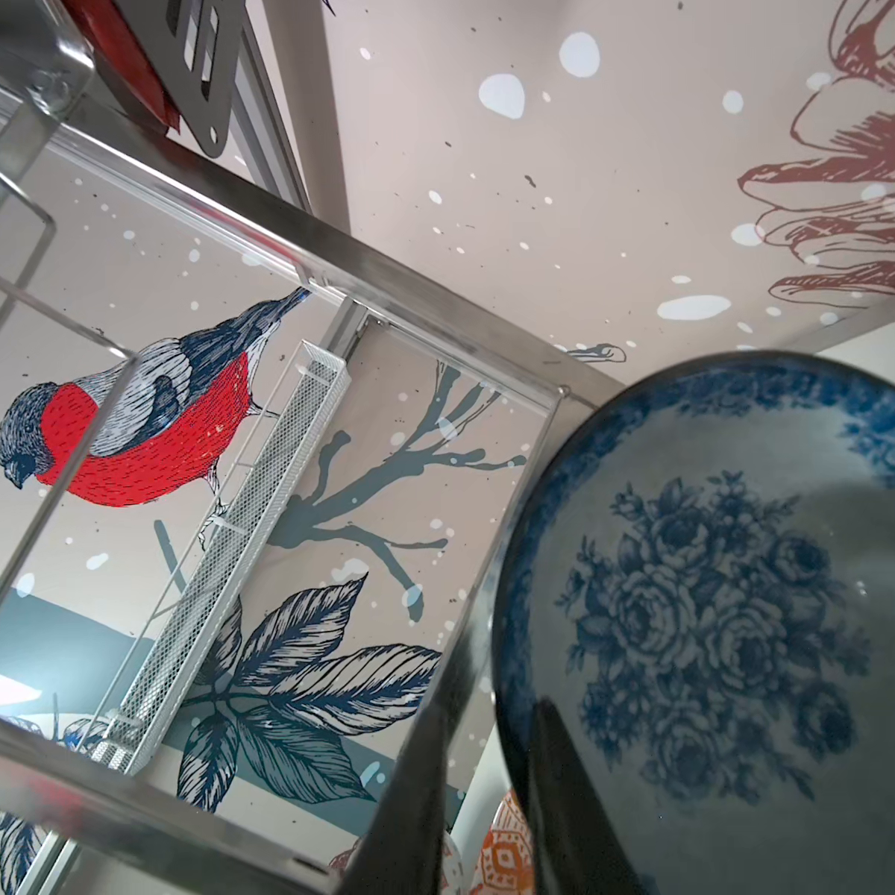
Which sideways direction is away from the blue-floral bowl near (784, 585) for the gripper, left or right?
Left.
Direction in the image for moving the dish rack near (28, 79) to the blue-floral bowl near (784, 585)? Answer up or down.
Down.
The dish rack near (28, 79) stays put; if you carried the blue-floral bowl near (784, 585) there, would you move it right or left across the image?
Left.
